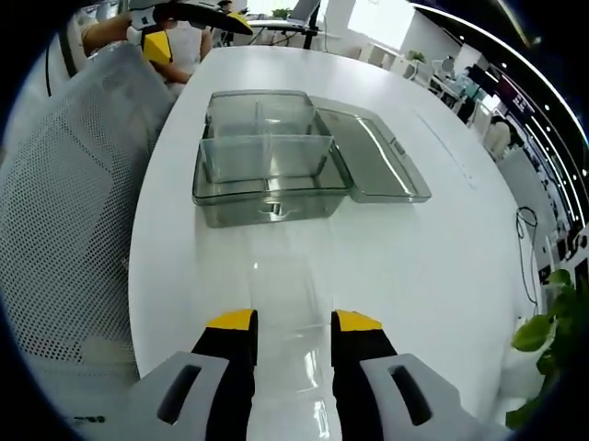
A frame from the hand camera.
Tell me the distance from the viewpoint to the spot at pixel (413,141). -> Approximately 29.7 centimeters.
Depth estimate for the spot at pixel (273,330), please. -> Its depth is about 12.5 centimeters.
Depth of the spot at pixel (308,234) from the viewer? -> The spot at pixel (308,234) sits about 16.7 centimeters away.
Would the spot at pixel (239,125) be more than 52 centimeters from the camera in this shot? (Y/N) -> N
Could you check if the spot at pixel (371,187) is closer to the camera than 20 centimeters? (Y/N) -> Y
